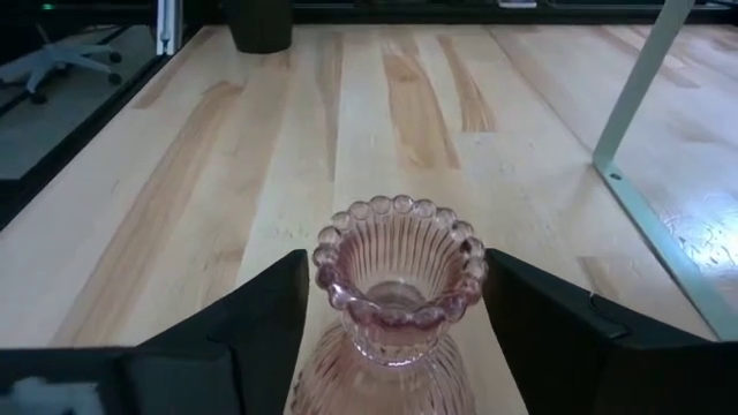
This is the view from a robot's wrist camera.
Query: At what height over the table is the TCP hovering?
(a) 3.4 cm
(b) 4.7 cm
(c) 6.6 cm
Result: c
